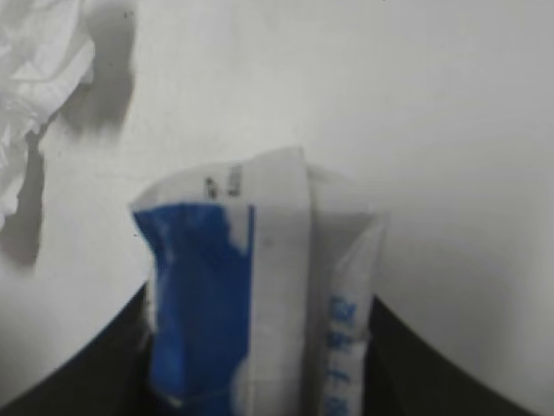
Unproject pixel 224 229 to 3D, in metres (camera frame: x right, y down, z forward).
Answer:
(-0.008, 0.003, 0.074)

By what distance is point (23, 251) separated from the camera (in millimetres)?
175

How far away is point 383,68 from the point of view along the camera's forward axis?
0.561 ft

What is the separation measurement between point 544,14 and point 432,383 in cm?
14.5

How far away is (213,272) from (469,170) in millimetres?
126

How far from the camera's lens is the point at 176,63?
0.170 m

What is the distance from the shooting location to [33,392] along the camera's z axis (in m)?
0.071

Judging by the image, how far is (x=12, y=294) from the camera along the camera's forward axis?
0.176m

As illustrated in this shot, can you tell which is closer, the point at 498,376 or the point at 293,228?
the point at 293,228

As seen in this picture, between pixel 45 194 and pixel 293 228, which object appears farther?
pixel 45 194

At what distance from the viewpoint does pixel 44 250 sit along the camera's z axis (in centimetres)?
17.5

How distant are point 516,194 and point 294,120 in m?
0.078

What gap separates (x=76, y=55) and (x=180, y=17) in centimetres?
4.0

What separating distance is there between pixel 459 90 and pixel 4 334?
176mm

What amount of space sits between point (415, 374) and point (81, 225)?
13.2cm

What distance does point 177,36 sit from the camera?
0.169m

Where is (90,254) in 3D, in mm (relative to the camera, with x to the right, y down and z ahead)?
(-64, 16, 175)

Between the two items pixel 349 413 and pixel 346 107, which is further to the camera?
pixel 346 107

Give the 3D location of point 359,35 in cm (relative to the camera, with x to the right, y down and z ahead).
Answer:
(2.7, -5.7, 17.0)

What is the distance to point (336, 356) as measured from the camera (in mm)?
93

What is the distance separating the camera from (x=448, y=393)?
2.82 inches
